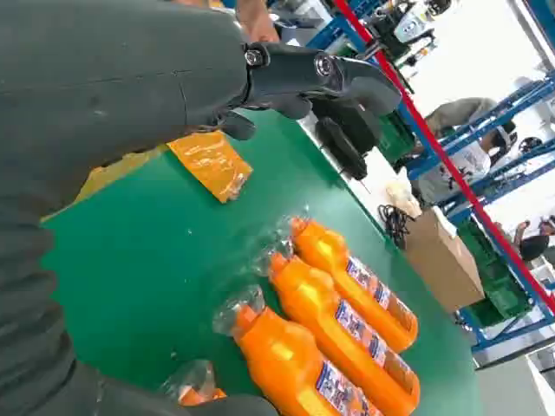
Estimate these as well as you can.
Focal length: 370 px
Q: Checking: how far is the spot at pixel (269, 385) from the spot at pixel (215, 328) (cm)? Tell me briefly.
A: About 8.7 cm apart.
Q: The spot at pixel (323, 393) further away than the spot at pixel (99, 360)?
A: Yes.
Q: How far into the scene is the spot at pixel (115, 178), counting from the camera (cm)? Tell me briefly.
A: Approximately 44.6 cm.
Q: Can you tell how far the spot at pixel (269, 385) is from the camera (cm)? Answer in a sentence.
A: The depth is 39.1 cm.
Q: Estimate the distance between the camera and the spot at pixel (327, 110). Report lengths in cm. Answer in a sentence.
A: It's 100.4 cm away.
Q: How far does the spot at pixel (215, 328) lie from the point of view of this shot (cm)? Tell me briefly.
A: Roughly 42.6 cm from the viewpoint.
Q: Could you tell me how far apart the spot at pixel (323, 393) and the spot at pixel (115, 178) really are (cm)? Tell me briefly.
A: Looks like 33.7 cm.
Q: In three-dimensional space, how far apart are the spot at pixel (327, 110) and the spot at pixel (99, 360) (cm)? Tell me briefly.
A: 83.8 cm or so.
